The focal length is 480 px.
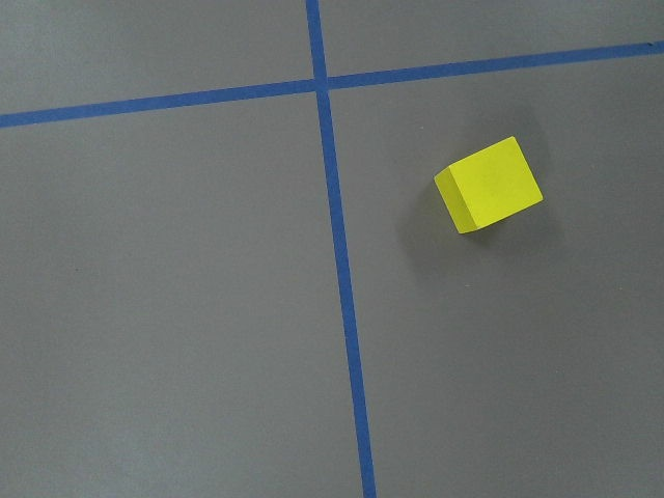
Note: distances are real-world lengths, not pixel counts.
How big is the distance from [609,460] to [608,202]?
207mm

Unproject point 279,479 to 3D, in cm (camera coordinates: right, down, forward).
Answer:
(-4.2, 18.2, 38.2)

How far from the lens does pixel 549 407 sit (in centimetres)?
38.5

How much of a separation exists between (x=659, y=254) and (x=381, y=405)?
25.4cm

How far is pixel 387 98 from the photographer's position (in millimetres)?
386

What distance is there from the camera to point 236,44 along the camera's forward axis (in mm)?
385

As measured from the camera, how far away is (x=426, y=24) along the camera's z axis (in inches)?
15.24

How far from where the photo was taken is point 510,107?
387 mm

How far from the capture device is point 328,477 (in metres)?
0.382

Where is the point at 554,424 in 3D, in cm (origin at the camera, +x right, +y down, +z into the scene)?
(17.8, 13.9, 38.5)

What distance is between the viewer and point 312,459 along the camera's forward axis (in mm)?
382

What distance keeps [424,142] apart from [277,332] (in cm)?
19.2

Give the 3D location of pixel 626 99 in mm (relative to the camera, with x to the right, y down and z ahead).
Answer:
(238, -123, 388)

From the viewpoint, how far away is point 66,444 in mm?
381

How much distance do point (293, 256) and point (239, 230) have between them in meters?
0.048

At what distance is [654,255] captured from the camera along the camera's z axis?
1.268 ft

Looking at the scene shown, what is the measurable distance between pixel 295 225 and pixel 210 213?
0.068m

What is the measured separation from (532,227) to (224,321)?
25.7cm
